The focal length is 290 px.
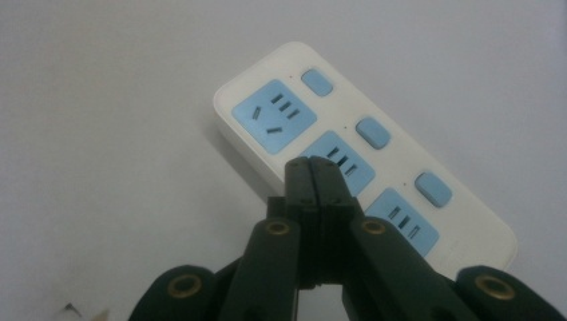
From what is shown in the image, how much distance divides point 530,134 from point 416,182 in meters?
0.126

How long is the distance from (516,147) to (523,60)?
0.080 m

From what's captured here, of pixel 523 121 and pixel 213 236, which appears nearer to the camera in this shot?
pixel 213 236

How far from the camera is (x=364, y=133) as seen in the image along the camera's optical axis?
15.3 cm

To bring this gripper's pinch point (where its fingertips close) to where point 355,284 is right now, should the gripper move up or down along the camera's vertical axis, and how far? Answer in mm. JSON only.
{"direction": "down", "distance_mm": 23}

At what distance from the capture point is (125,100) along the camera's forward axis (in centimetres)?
18.0

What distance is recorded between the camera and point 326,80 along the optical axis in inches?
6.54

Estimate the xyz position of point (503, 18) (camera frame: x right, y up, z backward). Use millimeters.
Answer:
(185, 119, -242)

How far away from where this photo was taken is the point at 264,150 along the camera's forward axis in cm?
14.7

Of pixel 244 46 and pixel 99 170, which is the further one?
pixel 244 46

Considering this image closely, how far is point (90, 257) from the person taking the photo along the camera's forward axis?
149 mm

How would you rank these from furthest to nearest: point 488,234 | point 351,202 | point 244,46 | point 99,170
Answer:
point 244,46
point 99,170
point 488,234
point 351,202

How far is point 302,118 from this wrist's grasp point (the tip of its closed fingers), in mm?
52

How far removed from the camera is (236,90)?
0.517 feet

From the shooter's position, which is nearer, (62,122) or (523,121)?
(62,122)

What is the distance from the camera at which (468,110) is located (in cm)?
20.7

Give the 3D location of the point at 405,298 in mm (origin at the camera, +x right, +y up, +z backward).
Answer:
(21, -24, -50)

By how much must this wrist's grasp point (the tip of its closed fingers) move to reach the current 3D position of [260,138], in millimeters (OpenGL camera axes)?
(-21, 18, -36)

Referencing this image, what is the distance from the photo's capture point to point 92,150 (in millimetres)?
167

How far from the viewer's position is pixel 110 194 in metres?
0.160

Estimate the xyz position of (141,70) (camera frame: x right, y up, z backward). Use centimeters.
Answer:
(-9.3, 5.9, -18.9)

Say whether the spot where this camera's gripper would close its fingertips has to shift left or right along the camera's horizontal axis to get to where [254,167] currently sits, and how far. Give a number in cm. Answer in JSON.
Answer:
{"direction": "left", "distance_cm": 2.5}

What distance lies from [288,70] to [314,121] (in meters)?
0.035

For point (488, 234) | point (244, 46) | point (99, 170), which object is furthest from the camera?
point (244, 46)

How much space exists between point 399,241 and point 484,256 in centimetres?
10.5

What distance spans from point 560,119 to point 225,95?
0.242 metres

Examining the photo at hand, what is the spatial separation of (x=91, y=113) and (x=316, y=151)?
0.138 m
